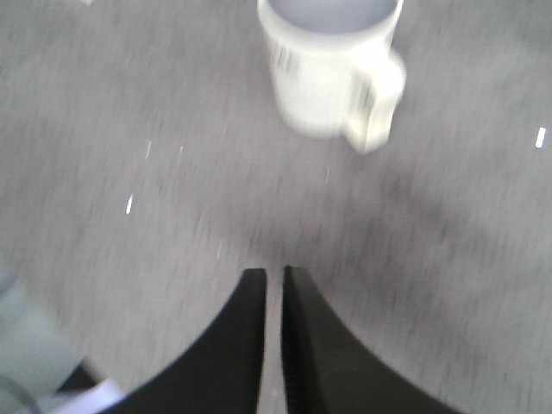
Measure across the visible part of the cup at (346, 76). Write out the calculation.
True span ~ 9.2 cm
Opposite edges: (271, 76), (405, 76)
Span in pixels = 405 - 271 = 134 px
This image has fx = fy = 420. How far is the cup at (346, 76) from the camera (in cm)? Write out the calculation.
Depth = focal length * true span / span in pixels = 420 * 9.2 / 134 = 28.8 cm
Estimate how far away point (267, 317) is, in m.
0.098
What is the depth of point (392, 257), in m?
0.280
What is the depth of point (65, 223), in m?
0.309
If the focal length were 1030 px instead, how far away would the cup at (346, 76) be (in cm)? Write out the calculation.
Depth = focal length * true span / span in pixels = 1030 * 9.2 / 134 = 70.7 cm
